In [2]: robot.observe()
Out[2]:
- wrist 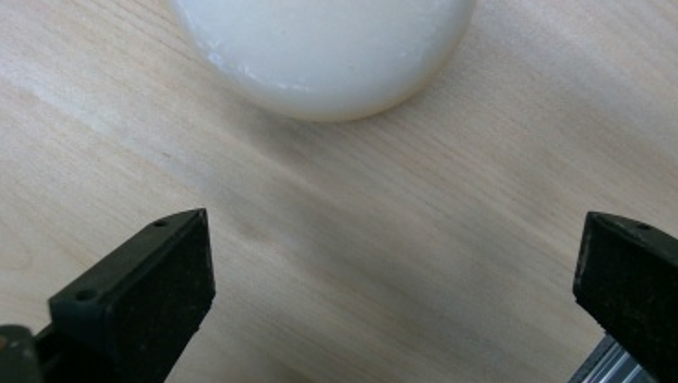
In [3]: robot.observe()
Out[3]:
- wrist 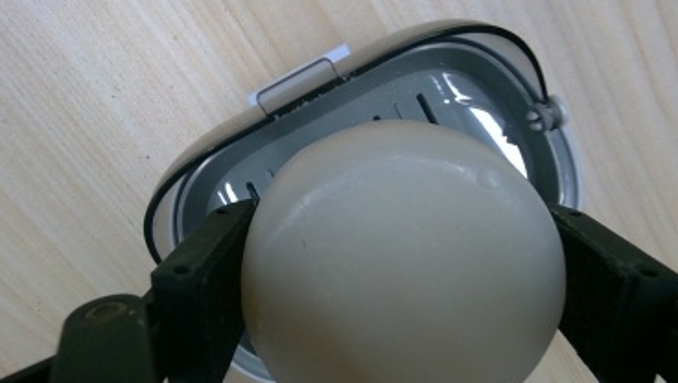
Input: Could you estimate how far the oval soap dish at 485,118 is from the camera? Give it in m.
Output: 0.14
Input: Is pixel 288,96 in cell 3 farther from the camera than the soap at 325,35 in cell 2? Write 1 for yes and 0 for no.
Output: 1
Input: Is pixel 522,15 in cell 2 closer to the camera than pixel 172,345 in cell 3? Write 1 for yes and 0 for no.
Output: 0
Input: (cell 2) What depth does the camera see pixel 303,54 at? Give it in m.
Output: 0.08
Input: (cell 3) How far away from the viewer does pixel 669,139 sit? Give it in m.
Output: 0.17
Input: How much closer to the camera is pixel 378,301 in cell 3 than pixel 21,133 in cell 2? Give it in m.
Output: 0.05
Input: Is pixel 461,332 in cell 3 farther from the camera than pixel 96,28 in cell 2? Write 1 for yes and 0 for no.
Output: 0
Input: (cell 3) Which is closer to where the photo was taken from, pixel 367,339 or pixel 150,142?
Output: pixel 367,339
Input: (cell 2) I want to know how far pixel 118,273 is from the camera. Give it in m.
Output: 0.06
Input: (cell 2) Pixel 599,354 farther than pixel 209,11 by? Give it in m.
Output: 0.05
